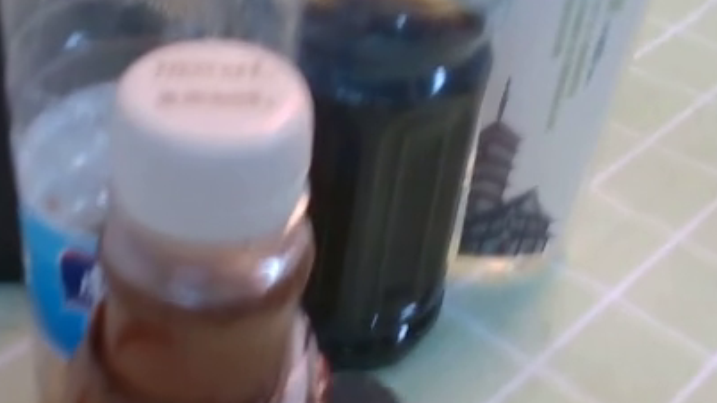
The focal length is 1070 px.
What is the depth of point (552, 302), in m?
0.379
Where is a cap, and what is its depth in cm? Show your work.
Position in the image: (209, 139)
Edge pixels: (111, 141), (311, 141)
Size in the image = 311 − 111 = 200 px
Real size ≈ 3.1 cm
Distance = focal length × real size ÷ size in the image = 1070 × 3.1 ÷ 200 = 16.6 cm
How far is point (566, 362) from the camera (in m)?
0.358
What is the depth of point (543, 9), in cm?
31.8
